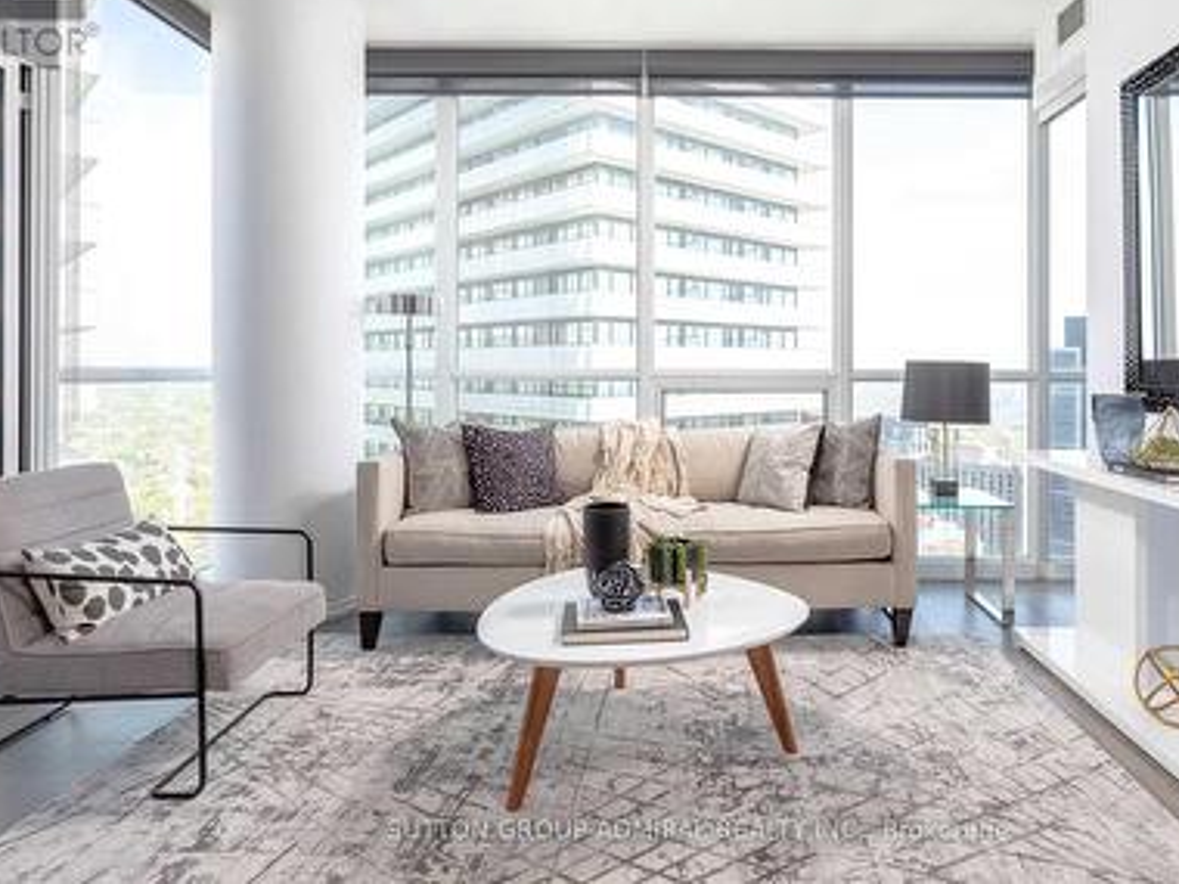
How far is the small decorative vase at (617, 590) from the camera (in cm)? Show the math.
Endpoints: (589, 586), (645, 586)
True span ≈ 16.3 cm
Span in pixels = 645 - 589 = 56 px
Focal length ≈ 890 px
Depth = focal length · true span / span in pixels = 890 · 16.3 / 56 = 259.1 cm
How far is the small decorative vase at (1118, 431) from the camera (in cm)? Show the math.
Endpoints: (1118, 392), (1118, 468)
True span ≈ 25.7 cm
Span in pixels = 468 - 392 = 76 px
Depth = focal length · true span / span in pixels = 890 · 25.7 / 76 = 301.0 cm
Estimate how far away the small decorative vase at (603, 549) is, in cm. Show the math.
Endpoints: (589, 500), (592, 587)
True span ≈ 25.9 cm
Span in pixels = √((592 - 589)² + (587 - 500)²) = 87 px
Depth = focal length · true span / span in pixels = 890 · 25.9 / 87 = 265.0 cm
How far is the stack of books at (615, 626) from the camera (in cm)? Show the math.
Endpoints: (560, 623), (686, 619)
True span ≈ 33.8 cm
Span in pixels = √((686 - 560)² + (623 - 619)²) = 126 px
Depth = focal length · true span / span in pixels = 890 · 33.8 / 126 = 238.7 cm
